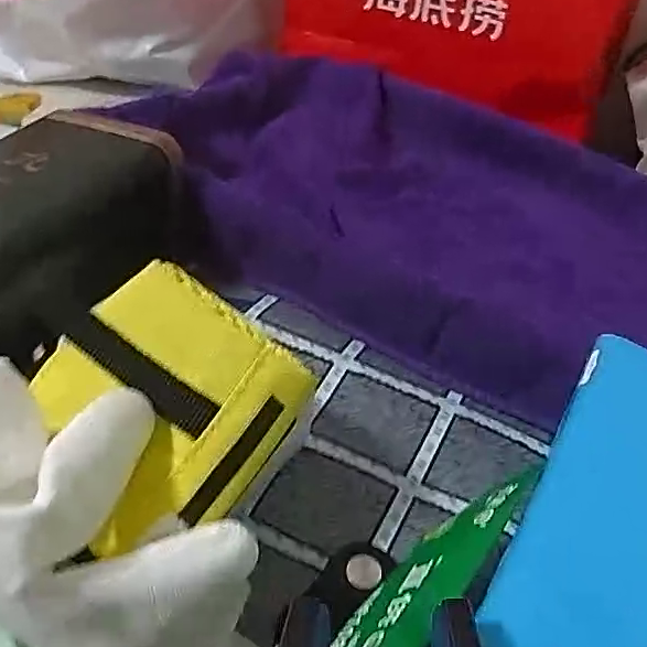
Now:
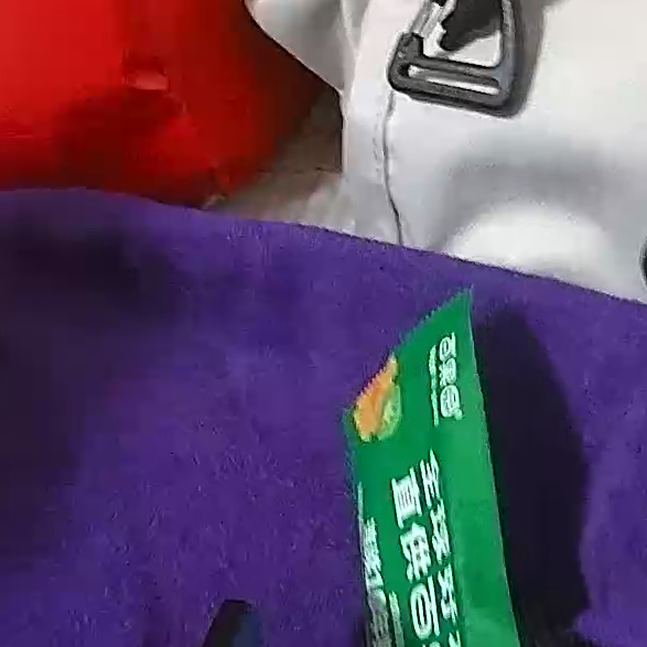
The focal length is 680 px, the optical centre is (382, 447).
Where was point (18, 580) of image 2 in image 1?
[500, 245]
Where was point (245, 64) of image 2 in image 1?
[601, 109]
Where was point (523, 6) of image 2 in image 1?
out of view
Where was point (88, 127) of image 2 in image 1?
[536, 95]
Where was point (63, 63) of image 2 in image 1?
[550, 60]
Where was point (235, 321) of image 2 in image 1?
[602, 201]
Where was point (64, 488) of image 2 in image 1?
[519, 226]
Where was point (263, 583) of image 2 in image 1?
[630, 284]
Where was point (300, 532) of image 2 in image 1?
[640, 276]
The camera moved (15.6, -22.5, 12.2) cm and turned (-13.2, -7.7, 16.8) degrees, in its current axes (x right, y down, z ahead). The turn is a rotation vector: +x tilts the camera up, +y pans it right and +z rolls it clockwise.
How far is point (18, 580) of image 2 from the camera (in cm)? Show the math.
Match in image 1: (500, 245)
Lens distortion: too large to triangulate
Depth by eye: about 16.2 cm
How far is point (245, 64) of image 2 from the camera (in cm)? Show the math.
Match in image 1: (601, 109)
Lens distortion: too large to triangulate
Depth by eye: about 19.4 cm
